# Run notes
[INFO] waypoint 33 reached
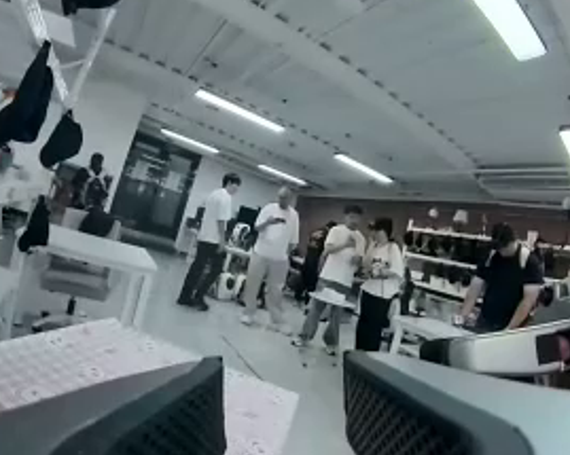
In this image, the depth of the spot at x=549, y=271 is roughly 322 centimeters.
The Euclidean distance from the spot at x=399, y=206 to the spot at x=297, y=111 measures 227 centimeters.
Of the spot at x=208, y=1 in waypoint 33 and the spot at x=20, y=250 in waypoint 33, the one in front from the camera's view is the spot at x=20, y=250 in waypoint 33.
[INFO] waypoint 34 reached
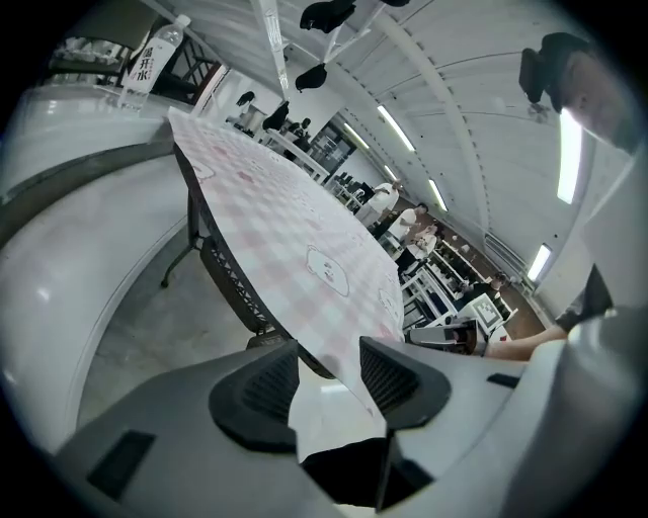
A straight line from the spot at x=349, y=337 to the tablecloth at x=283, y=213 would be 19 centimeters long.
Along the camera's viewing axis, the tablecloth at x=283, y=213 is 23 centimeters out.
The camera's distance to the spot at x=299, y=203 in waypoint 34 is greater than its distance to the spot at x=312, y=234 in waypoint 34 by 8 centimeters.
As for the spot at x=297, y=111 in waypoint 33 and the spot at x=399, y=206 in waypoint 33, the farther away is the spot at x=399, y=206 in waypoint 33.
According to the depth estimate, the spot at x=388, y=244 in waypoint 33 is 325 centimeters from the camera.
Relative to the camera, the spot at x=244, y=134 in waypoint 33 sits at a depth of 437 centimeters.
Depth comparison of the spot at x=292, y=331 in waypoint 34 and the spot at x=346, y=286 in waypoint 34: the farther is the spot at x=346, y=286 in waypoint 34.
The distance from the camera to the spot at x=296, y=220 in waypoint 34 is 24 centimeters.
